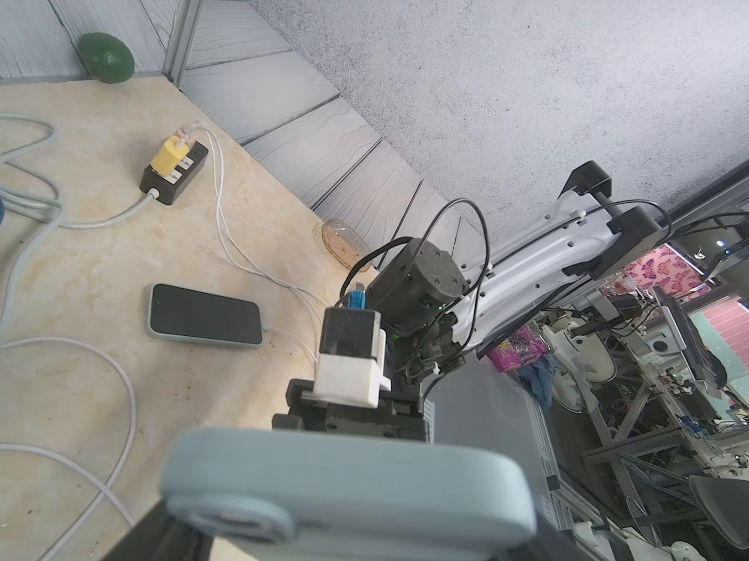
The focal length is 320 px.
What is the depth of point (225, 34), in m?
0.660
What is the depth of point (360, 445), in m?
0.066
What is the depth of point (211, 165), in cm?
59.7
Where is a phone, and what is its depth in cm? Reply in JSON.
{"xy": [188, 315], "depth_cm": 39.8}
